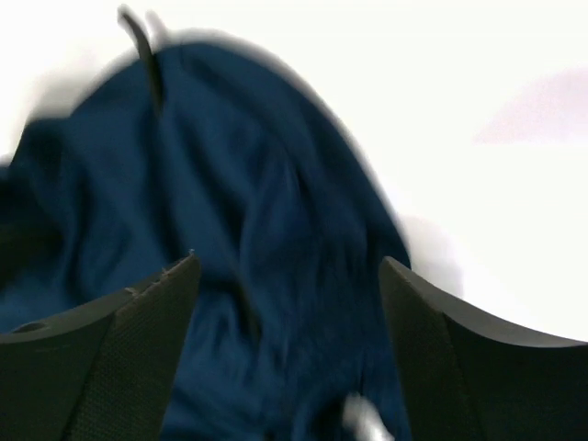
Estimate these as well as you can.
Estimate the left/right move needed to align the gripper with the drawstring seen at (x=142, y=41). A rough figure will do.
left: 85 mm
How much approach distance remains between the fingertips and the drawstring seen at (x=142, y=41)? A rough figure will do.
123 mm
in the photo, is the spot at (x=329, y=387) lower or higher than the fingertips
lower
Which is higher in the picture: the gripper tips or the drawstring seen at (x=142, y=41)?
the drawstring seen at (x=142, y=41)
